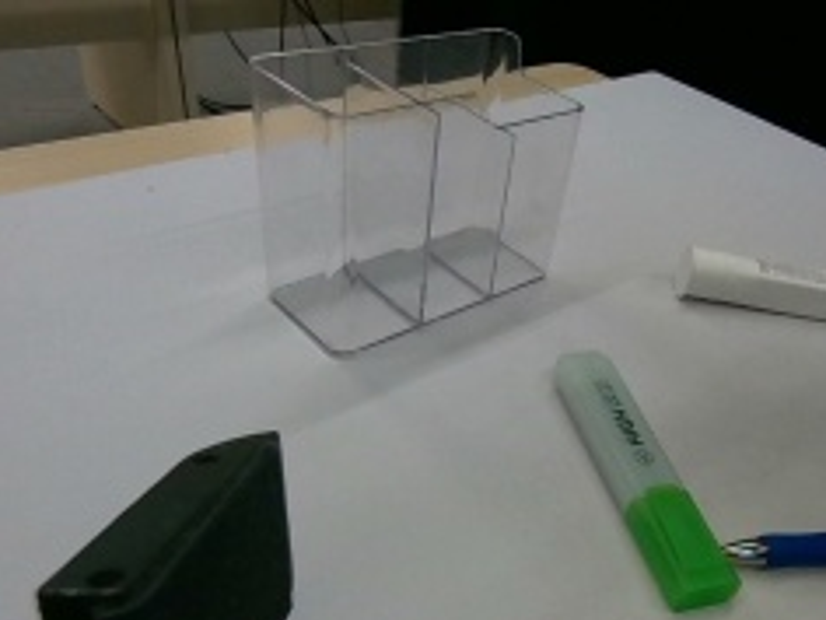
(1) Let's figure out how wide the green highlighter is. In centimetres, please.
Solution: I'd estimate 2.3 cm.
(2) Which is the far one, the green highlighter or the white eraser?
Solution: My answer is the white eraser.
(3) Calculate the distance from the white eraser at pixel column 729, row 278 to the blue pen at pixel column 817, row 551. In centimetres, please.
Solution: I'd say 15.9 cm.
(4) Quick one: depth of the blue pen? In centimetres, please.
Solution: 26.5 cm from the camera.
